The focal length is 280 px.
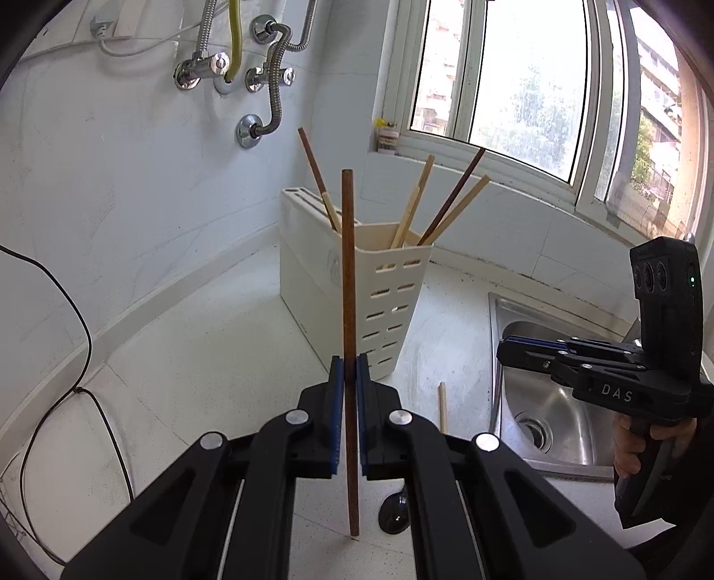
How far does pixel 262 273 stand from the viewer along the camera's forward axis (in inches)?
18.54

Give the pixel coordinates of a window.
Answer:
[536,80]

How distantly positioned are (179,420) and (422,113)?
74.3 cm

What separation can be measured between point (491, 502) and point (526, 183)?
65.7cm

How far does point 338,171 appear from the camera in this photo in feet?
1.944

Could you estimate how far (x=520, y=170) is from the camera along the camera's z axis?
49.1 centimetres

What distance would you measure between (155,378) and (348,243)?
0.297 metres

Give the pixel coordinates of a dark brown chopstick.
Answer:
(348, 268)

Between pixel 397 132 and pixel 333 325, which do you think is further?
pixel 397 132

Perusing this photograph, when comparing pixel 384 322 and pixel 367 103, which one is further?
pixel 367 103

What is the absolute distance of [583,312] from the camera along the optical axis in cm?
50.4

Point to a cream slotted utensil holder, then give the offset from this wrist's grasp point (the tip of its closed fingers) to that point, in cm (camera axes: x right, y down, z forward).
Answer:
[384, 295], offset (2.6, -3.8, 9.8)

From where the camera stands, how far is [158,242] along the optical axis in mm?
312

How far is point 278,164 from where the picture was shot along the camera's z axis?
0.511 metres

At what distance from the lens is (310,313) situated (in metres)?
0.313

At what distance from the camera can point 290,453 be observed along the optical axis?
0.067m

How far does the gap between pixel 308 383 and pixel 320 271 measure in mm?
127

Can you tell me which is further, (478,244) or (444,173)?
(478,244)

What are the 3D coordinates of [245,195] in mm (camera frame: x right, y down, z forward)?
(-200, -193, 455)

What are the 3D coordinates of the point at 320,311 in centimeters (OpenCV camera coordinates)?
(-3.5, 1.2, 28.5)
